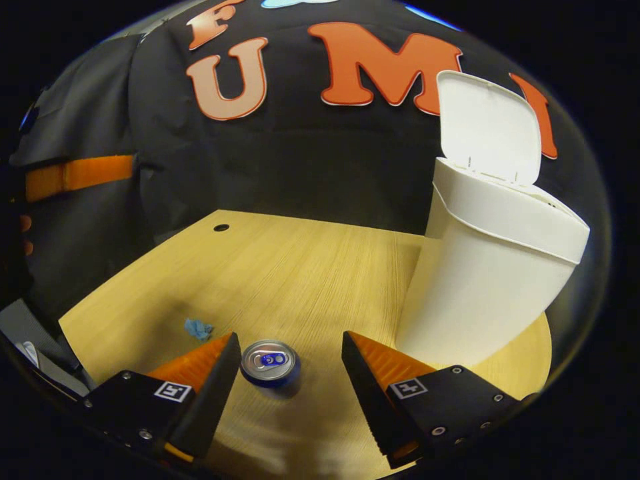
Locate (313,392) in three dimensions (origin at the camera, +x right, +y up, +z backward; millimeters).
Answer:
(1, -213, -212)

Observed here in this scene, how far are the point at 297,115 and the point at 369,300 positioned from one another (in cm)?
48.6

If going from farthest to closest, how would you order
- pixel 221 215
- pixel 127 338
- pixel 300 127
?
pixel 221 215 → pixel 300 127 → pixel 127 338

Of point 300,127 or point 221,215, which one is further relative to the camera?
point 221,215

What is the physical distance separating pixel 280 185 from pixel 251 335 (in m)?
0.47

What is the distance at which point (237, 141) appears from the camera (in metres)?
0.54

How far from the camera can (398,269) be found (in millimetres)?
448

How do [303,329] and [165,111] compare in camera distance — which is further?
[165,111]

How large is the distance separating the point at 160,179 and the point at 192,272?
0.47 m

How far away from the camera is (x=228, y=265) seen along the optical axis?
0.46 metres

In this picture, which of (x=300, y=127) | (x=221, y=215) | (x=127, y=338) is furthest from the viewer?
(x=221, y=215)

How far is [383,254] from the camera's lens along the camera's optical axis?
0.49 metres

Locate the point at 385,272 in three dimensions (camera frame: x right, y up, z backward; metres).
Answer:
(0.137, -0.072, -0.438)

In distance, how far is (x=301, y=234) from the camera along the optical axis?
57.8cm

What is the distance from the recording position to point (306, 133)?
48.6cm

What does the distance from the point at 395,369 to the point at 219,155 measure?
2.348 feet

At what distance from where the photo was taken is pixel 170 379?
6.6cm

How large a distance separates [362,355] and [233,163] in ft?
2.17

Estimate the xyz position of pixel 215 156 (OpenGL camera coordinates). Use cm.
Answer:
(-31.7, 31.4, -59.6)

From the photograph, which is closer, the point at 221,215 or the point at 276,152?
the point at 276,152

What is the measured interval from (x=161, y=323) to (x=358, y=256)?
17.29 inches

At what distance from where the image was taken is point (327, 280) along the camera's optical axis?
1.369ft

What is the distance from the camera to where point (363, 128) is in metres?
0.44
